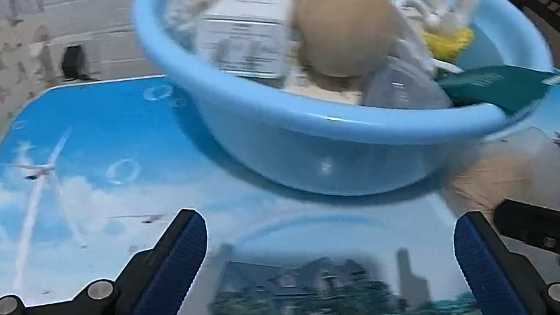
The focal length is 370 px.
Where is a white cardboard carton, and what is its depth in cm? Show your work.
Location: (246, 35)
Opposite edges: (195, 24), (296, 44)
Size in the image = sqrt((296 - 195)**2 + (44 - 24)**2) = 103 px
Physical size ~ 4.3 cm
Depth = focal length * physical size / size in the image = 370 * 4.3 / 103 = 15.4 cm
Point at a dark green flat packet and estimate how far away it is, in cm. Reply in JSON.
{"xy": [498, 83], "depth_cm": 15.1}
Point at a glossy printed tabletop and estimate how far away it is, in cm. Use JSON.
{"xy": [87, 194], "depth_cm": 18.7}
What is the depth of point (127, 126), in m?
0.235
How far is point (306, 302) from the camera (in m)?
0.161
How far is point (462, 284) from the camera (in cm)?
17.5
